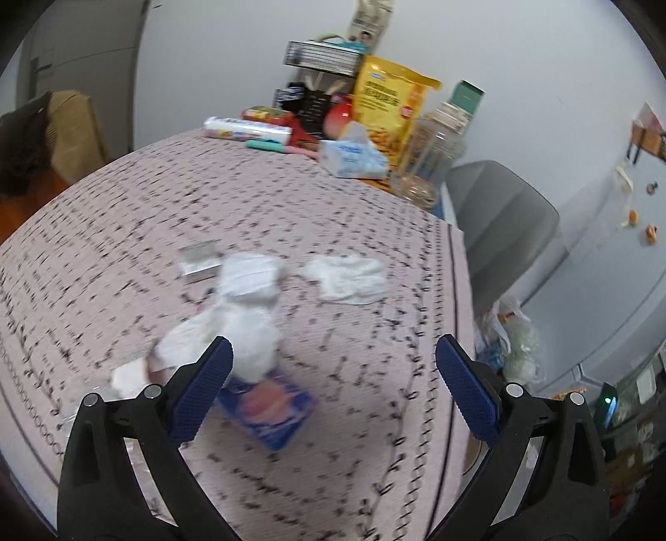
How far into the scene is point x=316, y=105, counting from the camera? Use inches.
about 27.4 inches
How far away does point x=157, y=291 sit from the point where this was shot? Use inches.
about 8.1 inches
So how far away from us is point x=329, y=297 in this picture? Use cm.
about 25.0 centimeters
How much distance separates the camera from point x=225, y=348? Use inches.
about 4.0 inches
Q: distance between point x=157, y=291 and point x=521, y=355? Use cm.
about 109.6 centimeters
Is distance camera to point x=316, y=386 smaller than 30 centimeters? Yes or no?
yes
